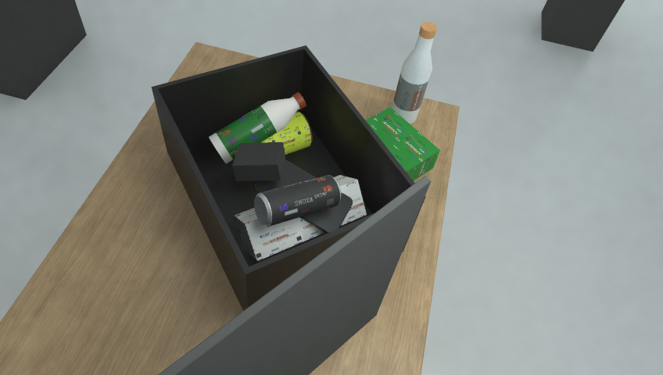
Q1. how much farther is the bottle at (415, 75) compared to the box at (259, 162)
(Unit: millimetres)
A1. It's 202 mm farther away.

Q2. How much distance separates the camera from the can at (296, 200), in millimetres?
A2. Its depth is about 776 mm.

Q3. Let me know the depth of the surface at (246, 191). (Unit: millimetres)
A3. The surface at (246, 191) sits about 968 mm away.

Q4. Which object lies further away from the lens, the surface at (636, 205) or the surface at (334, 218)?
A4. Farther: the surface at (636, 205)

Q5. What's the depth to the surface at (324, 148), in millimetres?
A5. 1051 mm from the camera.

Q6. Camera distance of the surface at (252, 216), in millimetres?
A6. About 835 mm from the camera.

